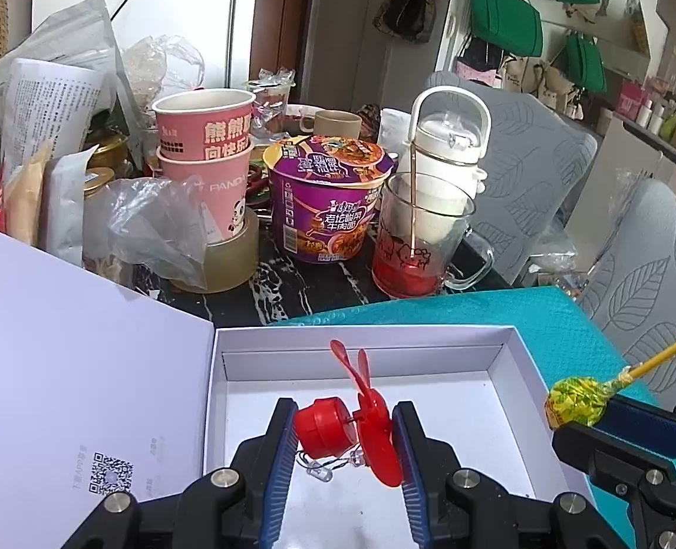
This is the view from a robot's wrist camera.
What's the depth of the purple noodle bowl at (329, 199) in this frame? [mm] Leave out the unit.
335
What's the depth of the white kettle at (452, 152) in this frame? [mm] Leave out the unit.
366
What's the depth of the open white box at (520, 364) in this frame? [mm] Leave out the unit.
244
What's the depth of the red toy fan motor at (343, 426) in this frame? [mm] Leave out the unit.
100
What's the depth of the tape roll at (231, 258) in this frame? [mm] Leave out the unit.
335
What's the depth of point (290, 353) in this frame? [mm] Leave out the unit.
239
